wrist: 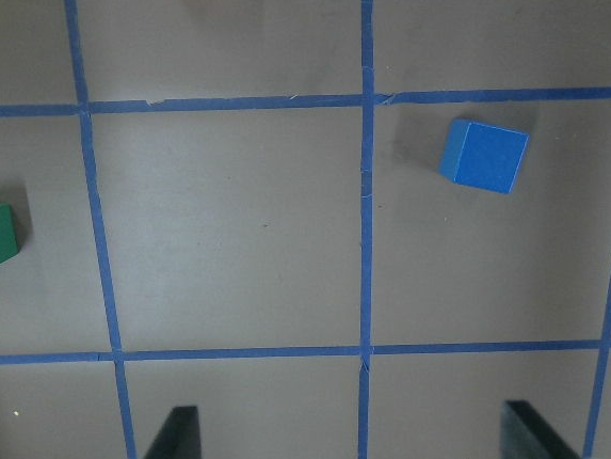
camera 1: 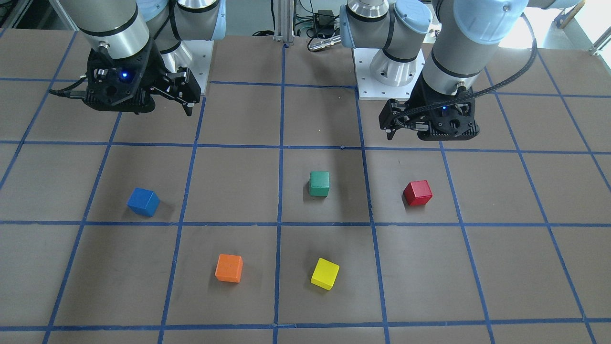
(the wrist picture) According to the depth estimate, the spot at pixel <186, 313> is 48.1 centimeters from the camera.
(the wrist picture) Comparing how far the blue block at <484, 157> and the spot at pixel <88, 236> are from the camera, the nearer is the blue block at <484, 157>.
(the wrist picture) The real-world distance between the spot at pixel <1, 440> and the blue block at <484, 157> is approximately 55.6 centimeters.
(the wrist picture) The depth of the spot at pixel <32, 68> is 42.4 centimeters.
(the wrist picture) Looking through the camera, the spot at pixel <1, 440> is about 52.1 centimeters away.
